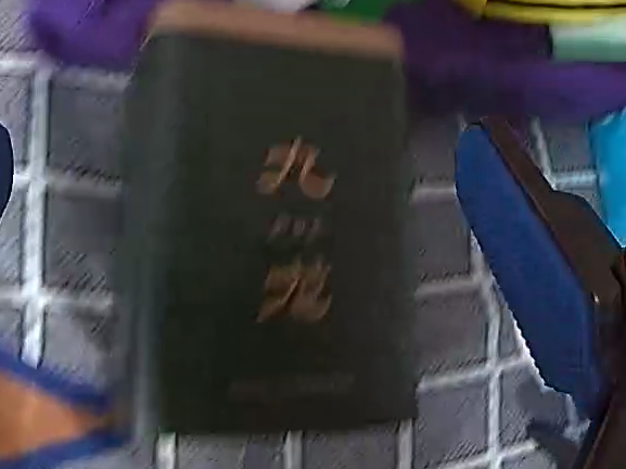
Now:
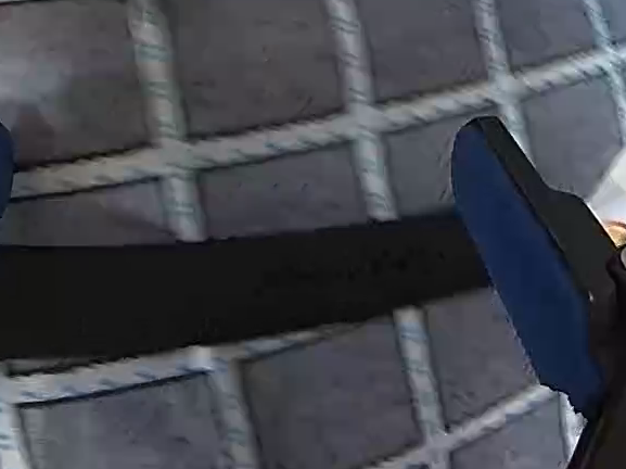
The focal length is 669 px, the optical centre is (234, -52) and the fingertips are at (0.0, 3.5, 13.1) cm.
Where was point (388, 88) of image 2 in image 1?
[421, 463]
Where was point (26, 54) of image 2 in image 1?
[215, 460]
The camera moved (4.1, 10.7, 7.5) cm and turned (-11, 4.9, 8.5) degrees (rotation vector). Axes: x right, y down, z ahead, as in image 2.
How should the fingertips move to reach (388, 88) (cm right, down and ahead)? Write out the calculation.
Match in image 1: (421, 463)
Lens distortion: too large to triangulate
Depth by eye ≈ 14.5 cm
Right of the camera ≈ 3.5 cm
Down from the camera ≈ 3.1 cm
Offset = (right, down, depth) - fingertips = (3.5, 3.1, 14.5) - (0.0, 3.5, 13.1) = (3.5, -0.4, 1.4) cm
Between the fingers? maybe
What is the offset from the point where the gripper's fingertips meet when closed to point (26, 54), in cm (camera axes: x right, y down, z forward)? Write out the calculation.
Match in image 1: (215, 460)
Lens distortion: too large to triangulate
Depth by eye ≈ 12.5 cm
Right of the camera ≈ -4.1 cm
Down from the camera ≈ 2.1 cm
Offset = (right, down, depth) - fingertips = (-4.1, 2.1, 12.5) - (0.0, 3.5, 13.1) = (-4.1, -1.4, -0.6) cm
Between the fingers? maybe
